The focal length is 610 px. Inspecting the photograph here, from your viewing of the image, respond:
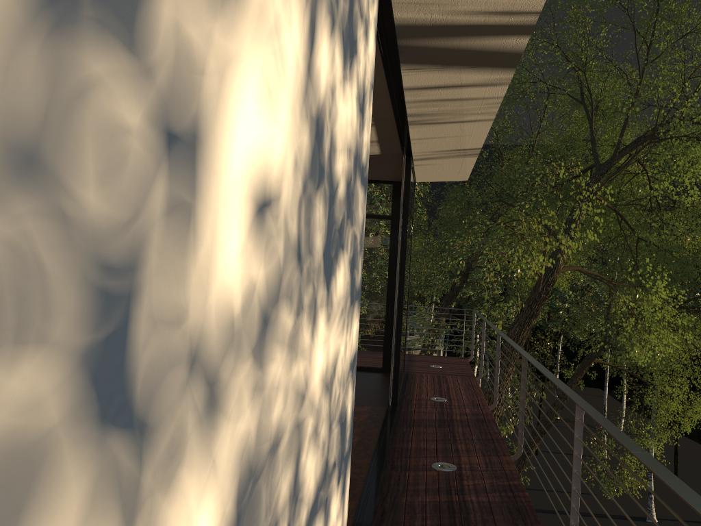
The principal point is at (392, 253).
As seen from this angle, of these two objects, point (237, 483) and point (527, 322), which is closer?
point (237, 483)

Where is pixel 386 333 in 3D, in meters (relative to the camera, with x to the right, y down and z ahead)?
(-0.08, 1.02, 7.82)

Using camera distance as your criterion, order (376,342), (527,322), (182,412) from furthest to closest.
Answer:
(527,322) → (376,342) → (182,412)

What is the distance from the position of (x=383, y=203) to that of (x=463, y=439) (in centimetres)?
375

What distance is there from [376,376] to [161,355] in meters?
7.47

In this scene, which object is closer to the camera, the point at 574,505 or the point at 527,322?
the point at 574,505

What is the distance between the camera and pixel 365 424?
5183 millimetres

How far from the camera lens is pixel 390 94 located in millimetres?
3925

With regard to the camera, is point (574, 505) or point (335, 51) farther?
point (574, 505)

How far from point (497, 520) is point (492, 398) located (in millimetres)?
7060

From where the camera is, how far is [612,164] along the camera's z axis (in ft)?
41.4

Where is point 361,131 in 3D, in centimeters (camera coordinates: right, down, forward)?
(-4, -15, 73)

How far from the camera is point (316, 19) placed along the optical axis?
1.42 ft

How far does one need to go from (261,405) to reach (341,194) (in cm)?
29

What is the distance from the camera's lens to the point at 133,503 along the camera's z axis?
19 centimetres

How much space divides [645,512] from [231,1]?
7.15 feet

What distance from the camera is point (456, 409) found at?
5948 millimetres

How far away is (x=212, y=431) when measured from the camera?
0.26m

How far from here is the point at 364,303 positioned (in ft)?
25.8

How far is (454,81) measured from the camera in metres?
3.84

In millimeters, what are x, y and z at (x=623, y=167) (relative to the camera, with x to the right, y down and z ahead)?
(4227, -1580, 11060)

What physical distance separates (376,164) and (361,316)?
2.25 m

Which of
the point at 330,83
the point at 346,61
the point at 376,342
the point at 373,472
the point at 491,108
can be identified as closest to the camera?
the point at 330,83
